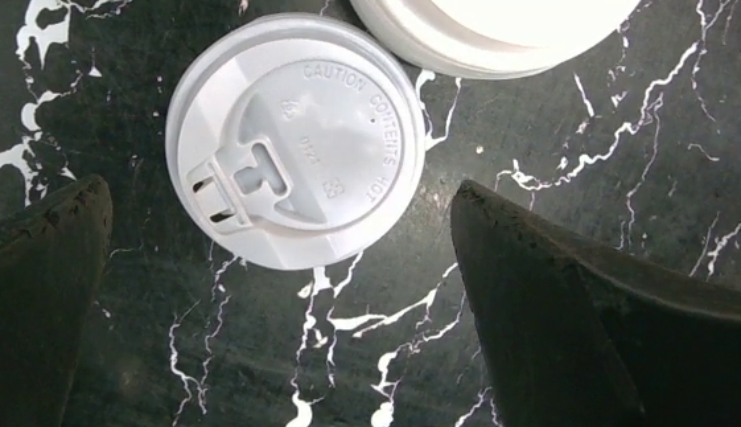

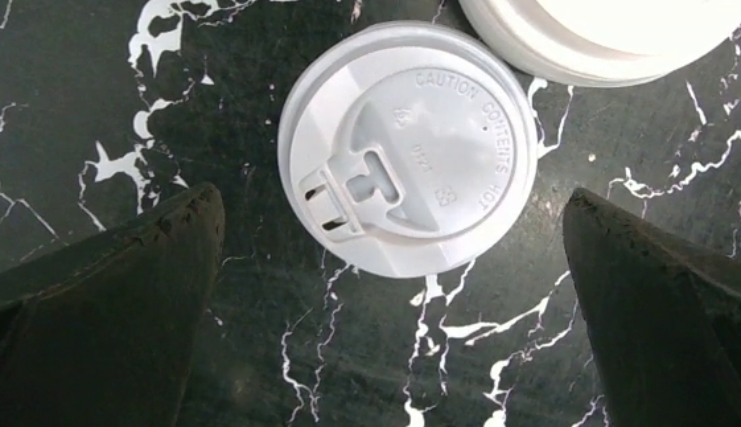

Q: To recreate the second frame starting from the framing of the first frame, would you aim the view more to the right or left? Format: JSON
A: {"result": "left"}
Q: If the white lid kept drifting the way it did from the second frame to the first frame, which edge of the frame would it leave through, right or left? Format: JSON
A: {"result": "left"}
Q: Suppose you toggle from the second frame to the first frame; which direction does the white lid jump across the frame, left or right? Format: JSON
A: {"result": "left"}
